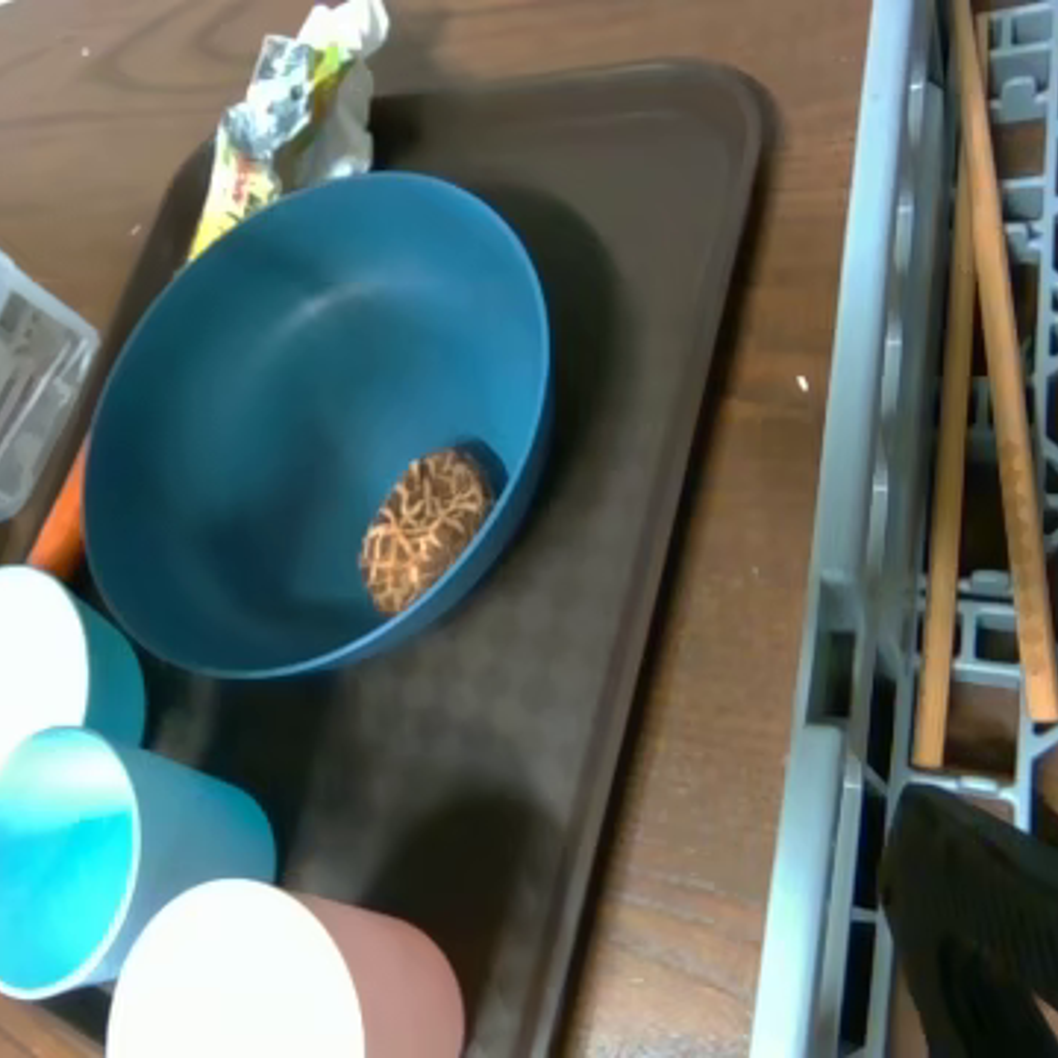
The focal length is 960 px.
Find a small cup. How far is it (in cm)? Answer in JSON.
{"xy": [268, 974], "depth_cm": 23.5}
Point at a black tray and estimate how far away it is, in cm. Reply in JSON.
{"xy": [424, 762], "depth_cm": 32.8}
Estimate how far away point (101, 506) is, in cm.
38.6
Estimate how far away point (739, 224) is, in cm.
33.7
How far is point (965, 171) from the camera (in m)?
0.28
